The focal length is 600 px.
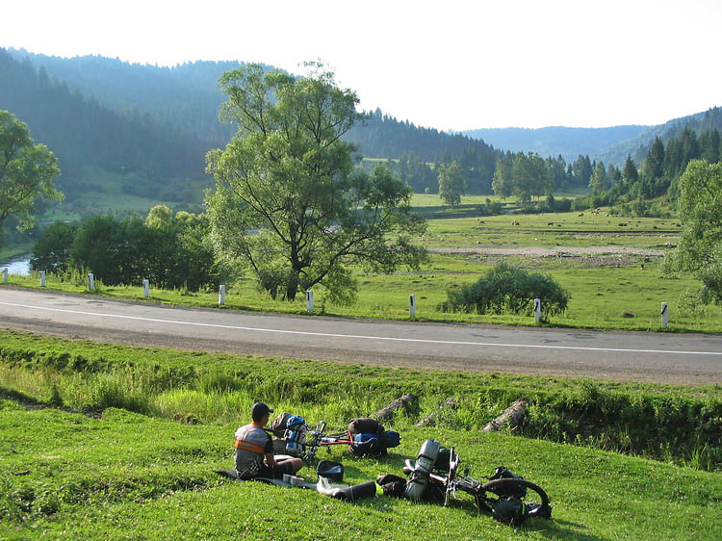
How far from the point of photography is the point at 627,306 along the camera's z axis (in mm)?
44406

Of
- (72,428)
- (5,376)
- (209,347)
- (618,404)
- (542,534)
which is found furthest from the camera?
(209,347)

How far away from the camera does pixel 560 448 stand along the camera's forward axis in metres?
10.6

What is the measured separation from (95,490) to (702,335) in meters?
20.1

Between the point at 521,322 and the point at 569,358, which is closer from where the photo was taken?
the point at 569,358

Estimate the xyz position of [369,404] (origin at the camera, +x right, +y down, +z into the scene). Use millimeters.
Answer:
(190, 3116, 13945)

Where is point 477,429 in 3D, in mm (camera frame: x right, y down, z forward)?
(2352, 3231, 12188)

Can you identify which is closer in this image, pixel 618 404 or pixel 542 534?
pixel 542 534

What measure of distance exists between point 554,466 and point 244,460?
16.4ft

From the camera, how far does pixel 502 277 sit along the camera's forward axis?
1294 inches

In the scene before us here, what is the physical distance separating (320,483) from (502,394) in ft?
22.7

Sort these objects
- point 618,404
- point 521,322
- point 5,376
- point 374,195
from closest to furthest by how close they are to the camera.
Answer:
point 618,404 < point 5,376 < point 521,322 < point 374,195

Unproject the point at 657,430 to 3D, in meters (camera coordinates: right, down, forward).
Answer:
(6.27, 3.38, 12.69)

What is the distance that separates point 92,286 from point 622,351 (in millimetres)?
25985

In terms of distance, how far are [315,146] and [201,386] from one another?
22381mm

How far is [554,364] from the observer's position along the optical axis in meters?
16.5

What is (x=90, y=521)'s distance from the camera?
6.43m

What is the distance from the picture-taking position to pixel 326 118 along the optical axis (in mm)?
37562

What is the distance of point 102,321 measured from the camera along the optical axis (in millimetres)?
22953

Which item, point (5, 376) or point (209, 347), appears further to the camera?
point (209, 347)

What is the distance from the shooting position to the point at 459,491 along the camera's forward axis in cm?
835

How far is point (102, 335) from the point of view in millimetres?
20328

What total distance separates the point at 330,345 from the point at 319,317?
5694 millimetres
